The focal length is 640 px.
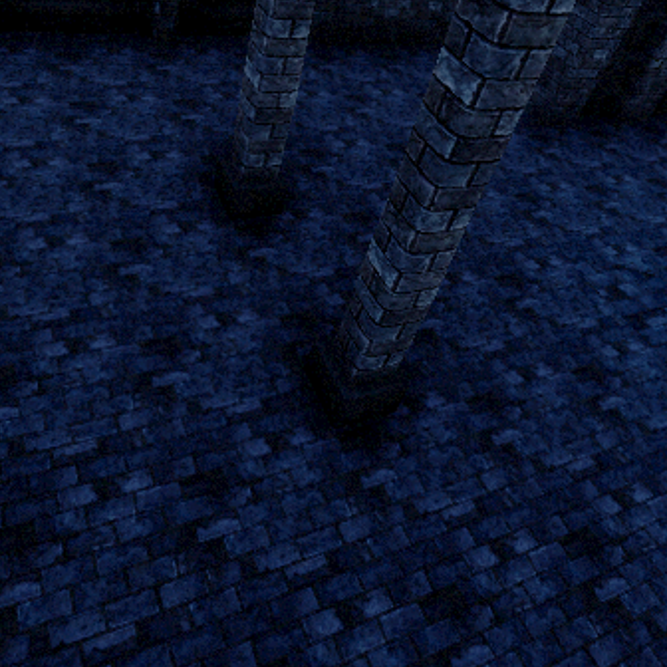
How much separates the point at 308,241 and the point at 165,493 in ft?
11.9

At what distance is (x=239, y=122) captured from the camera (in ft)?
23.4

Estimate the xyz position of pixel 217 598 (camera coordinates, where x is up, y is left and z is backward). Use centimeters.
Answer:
(-191, 87, -497)

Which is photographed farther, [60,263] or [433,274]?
[60,263]

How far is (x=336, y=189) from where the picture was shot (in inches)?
342

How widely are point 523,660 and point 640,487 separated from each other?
228cm

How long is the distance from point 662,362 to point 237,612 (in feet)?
18.9

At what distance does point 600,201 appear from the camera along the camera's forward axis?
10.1 meters

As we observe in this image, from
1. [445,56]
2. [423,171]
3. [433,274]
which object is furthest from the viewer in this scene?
[433,274]

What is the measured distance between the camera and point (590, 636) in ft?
18.2

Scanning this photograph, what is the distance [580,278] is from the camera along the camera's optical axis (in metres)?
8.65

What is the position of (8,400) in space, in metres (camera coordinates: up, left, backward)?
(-0.55, 2.83, -5.51)

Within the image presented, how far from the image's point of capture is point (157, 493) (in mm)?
5346

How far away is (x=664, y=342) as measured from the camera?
324 inches

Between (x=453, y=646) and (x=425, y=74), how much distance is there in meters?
9.97

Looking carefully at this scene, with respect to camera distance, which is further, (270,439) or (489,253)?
(489,253)

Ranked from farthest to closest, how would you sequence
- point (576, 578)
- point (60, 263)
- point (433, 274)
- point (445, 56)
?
point (60, 263) > point (576, 578) > point (433, 274) > point (445, 56)

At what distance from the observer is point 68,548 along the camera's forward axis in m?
4.91

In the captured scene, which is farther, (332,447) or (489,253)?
(489,253)

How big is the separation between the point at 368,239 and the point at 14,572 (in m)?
5.26

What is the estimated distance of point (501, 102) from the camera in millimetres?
3833

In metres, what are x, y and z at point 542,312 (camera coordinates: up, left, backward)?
(0.31, -2.56, -8.01)

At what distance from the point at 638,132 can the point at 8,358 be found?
11808 mm
